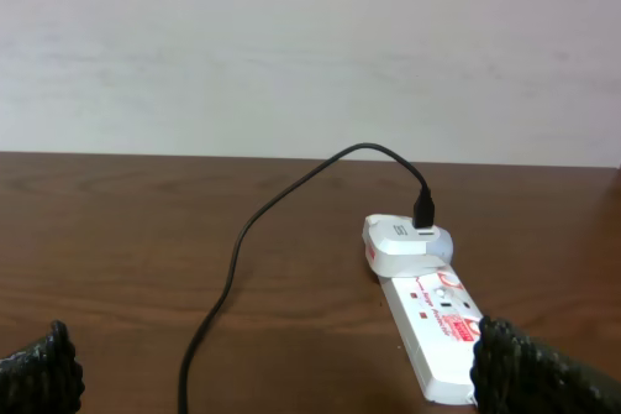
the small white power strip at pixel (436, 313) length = 15.6 cm.
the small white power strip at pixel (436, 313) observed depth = 30.1 cm.
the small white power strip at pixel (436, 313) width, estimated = 6.4 cm.
